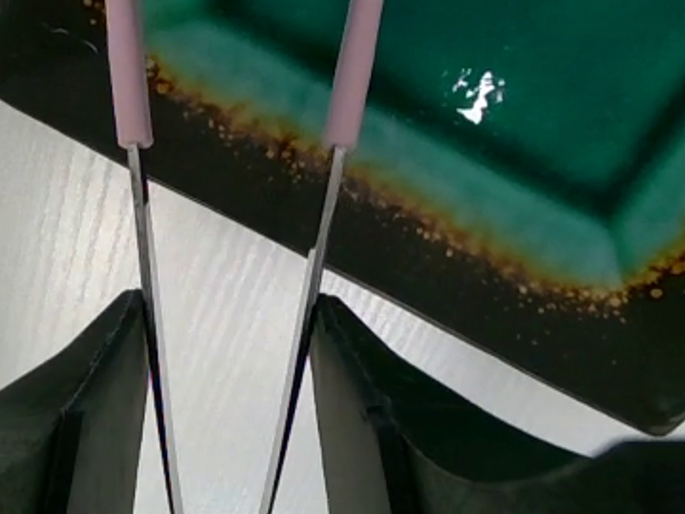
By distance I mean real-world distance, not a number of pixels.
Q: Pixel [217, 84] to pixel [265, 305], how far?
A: ~73 millimeters
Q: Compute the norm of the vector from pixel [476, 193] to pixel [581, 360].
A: ~52 millimeters
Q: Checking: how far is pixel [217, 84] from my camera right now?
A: ~185 millimeters
